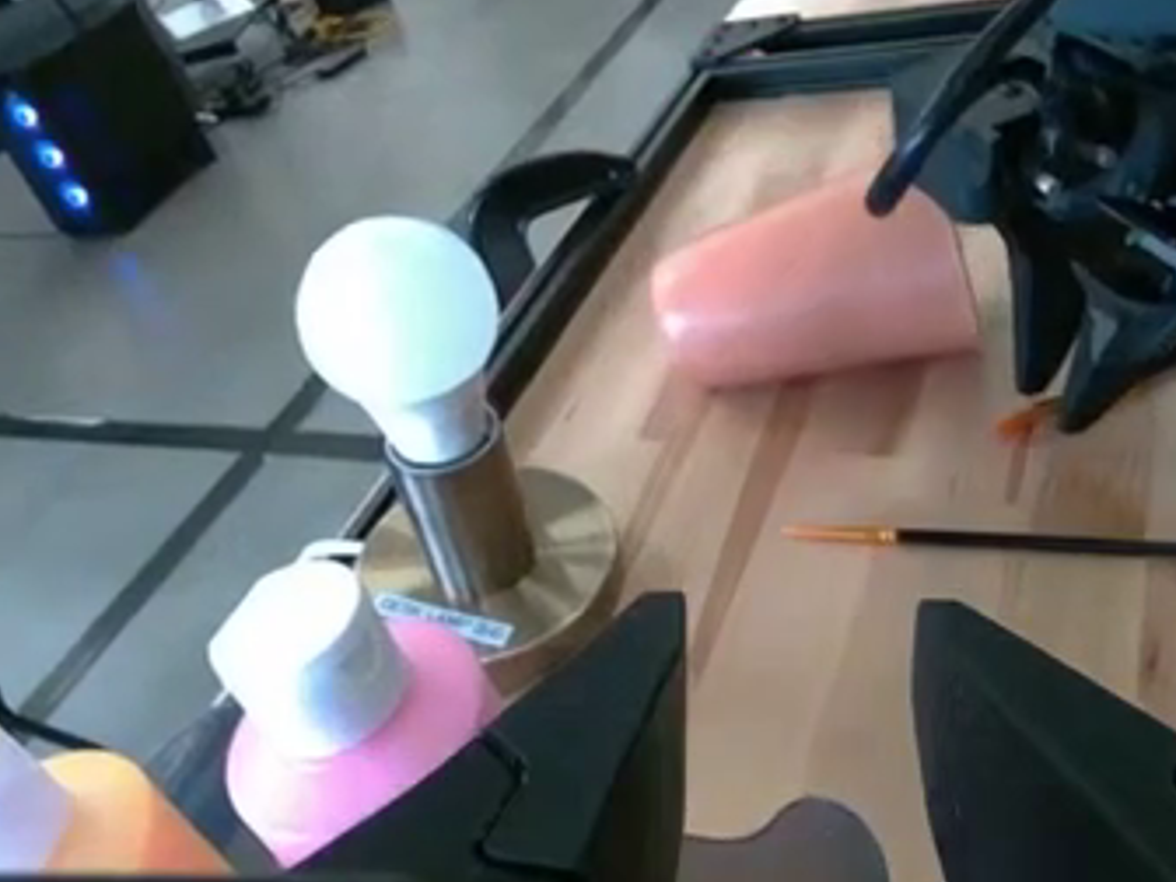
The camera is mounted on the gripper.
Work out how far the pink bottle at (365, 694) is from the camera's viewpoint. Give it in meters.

0.196 m.

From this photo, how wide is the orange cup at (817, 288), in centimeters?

7.1 cm.

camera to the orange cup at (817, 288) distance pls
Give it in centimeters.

44.9 cm.

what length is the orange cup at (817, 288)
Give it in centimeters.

12.7 cm.

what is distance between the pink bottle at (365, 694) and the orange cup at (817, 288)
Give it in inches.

11.6 in.

